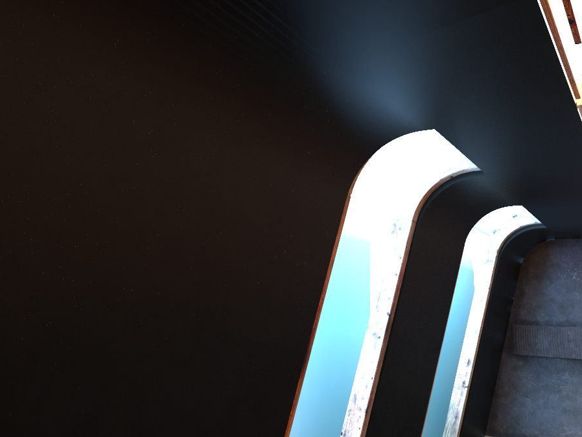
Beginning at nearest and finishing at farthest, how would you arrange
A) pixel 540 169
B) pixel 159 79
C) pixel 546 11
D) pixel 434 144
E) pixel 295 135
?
pixel 546 11 < pixel 159 79 < pixel 295 135 < pixel 540 169 < pixel 434 144

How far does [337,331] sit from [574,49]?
12.7 feet

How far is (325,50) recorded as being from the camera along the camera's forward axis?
2671 millimetres

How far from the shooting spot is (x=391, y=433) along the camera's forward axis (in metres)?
5.80

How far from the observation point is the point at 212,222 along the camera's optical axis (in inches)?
116

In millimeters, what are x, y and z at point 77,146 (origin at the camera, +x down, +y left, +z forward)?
(-281, 831, 2196)

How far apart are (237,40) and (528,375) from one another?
832cm

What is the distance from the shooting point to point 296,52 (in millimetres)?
2682

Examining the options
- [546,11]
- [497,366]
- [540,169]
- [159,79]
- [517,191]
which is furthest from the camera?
[497,366]

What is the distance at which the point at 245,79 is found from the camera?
2.73 metres

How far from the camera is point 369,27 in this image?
2427 millimetres

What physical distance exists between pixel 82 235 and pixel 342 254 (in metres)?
4.54

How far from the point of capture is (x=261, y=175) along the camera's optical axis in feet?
10.5

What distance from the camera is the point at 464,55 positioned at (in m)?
2.66

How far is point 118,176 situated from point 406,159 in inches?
187

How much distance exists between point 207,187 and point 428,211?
304 centimetres

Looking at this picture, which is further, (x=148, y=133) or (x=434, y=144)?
(x=434, y=144)

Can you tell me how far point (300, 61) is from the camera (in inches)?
109

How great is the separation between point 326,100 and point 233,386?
1.72 m

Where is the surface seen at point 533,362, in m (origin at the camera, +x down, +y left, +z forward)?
(2.19, -3.72, 9.12)

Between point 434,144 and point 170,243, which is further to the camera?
point 434,144

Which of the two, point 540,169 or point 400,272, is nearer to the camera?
point 540,169

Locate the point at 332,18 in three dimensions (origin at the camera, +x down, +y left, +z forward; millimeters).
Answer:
(-860, -178, 2363)
